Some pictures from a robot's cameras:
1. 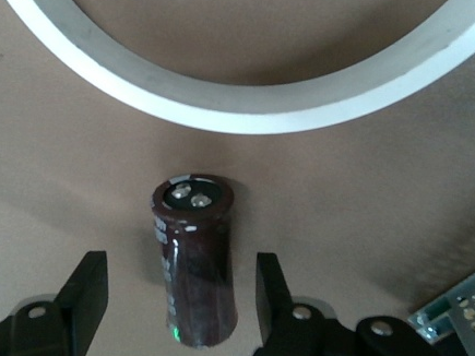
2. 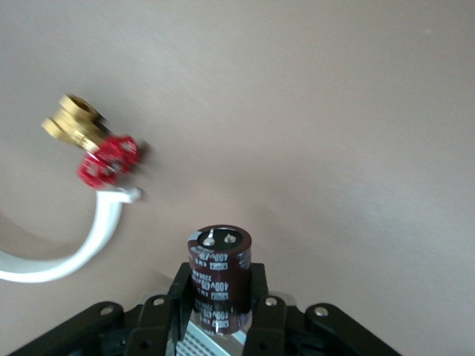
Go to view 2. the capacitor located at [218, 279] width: 0.027 m.
